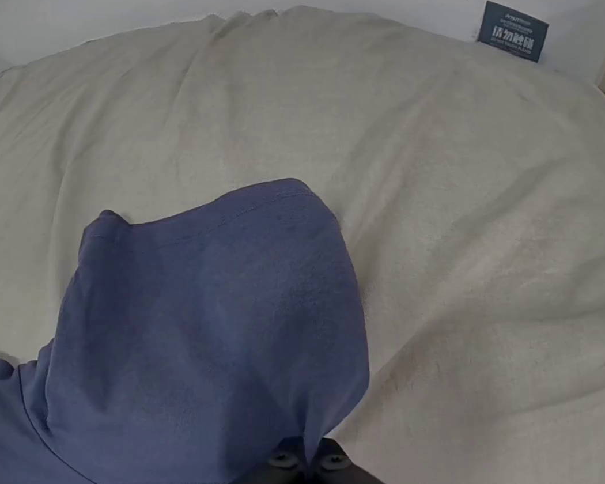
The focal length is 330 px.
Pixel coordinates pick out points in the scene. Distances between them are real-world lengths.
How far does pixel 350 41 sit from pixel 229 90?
9.94 inches

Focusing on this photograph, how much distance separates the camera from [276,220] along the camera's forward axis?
0.178m

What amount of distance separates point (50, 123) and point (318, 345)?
16.82 inches

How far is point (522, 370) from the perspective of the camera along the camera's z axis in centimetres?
13.7

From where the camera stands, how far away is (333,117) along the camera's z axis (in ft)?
0.928

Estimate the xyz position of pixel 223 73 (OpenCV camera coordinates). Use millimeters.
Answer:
(-91, -202, 354)

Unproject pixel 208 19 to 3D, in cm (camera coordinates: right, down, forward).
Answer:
(-20.1, -49.6, 60.5)

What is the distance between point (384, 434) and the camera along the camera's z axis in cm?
11.8

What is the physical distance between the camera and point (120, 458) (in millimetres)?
104

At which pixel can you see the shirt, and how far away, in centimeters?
[210,322], 14.4 centimeters

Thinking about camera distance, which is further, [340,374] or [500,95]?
[500,95]

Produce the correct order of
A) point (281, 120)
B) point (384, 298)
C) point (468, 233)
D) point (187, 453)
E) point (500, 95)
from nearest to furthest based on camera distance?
point (187, 453), point (384, 298), point (468, 233), point (281, 120), point (500, 95)

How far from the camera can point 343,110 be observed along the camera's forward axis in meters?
0.291

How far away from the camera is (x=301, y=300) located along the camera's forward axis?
0.460 ft

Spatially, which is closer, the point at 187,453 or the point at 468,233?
the point at 187,453

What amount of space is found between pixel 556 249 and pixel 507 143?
0.136 m

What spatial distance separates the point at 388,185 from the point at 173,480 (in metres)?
0.211

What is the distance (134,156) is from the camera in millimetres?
250
